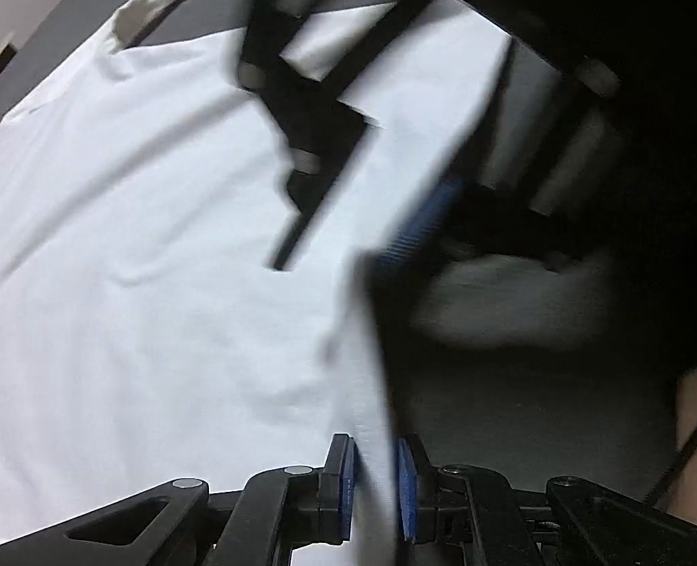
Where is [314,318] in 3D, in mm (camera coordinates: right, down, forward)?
(-17, 18, 254)

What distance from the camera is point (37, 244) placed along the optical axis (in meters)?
0.405

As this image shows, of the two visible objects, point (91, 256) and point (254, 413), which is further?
point (91, 256)

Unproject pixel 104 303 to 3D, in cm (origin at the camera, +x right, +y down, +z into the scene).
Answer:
(-17.1, 1.2, 32.8)

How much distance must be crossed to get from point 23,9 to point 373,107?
2.149m

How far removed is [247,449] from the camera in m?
0.236

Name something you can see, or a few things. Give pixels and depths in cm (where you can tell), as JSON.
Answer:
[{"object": "white shirt", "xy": [117, 274], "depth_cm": 33.7}, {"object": "gray table", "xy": [56, 22]}]

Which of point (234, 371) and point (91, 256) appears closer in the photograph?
point (234, 371)

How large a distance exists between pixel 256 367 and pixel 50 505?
0.595 ft

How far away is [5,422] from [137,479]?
16.7 centimetres

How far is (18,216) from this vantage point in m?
0.451

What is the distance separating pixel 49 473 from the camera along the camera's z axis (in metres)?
0.282

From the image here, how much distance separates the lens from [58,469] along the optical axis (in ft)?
0.920

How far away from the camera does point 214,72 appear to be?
0.410 meters

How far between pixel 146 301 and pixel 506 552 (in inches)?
11.53

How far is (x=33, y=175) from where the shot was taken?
1.570ft

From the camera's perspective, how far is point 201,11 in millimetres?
497
